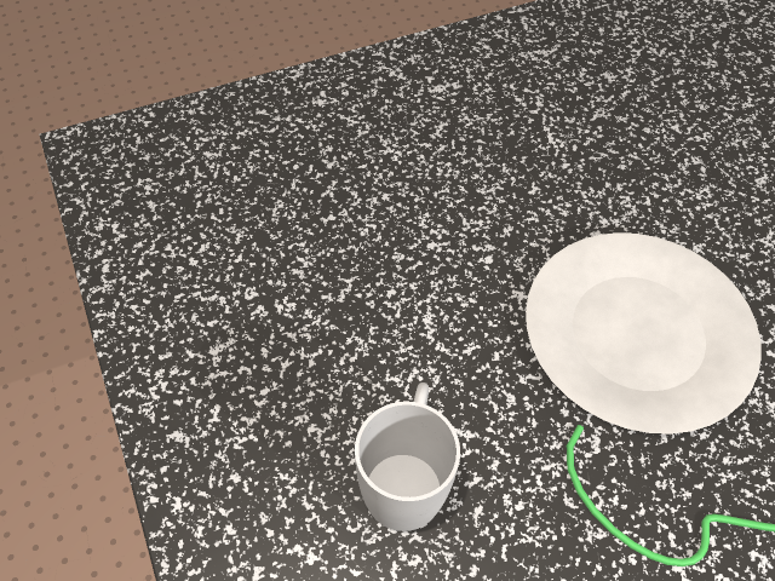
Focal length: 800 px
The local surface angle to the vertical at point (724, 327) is 76°.
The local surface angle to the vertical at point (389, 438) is 5°.
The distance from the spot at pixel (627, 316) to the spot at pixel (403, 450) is 0.28 m.
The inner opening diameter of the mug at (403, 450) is 0.08 m.
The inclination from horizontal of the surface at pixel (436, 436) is 88°.
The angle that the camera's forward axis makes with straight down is 33°.
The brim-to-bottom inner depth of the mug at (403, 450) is 0.09 m.
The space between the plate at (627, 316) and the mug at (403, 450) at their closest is 0.13 m.
